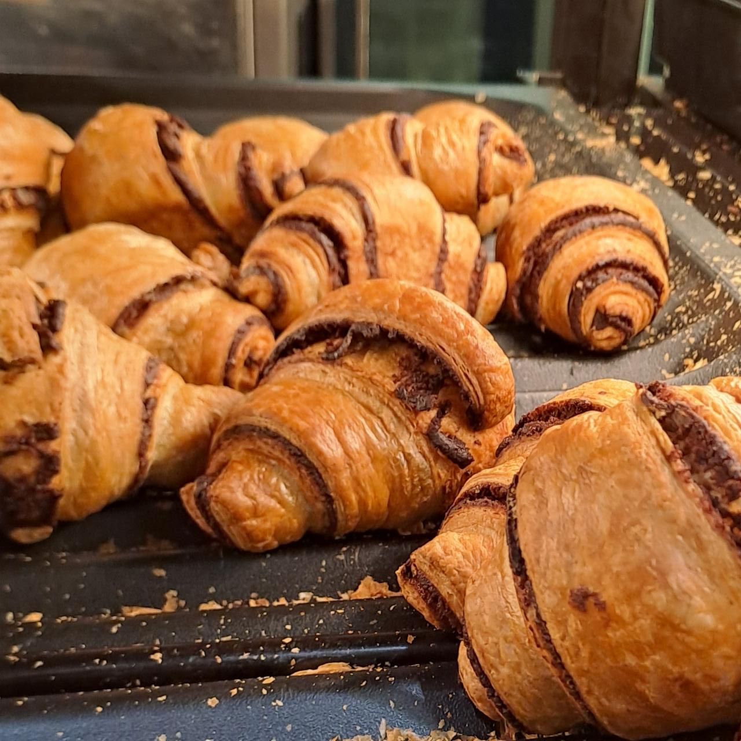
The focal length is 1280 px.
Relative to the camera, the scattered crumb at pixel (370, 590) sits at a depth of 0.383 m.
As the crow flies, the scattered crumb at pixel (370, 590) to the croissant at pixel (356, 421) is 0.053 m.
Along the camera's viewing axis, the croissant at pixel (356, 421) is 0.397 m out.
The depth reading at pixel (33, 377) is 0.396 m.
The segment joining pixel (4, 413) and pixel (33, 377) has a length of 0.014 m.
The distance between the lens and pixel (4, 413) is 0.392 m.
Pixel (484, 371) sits 0.388 m from the camera.
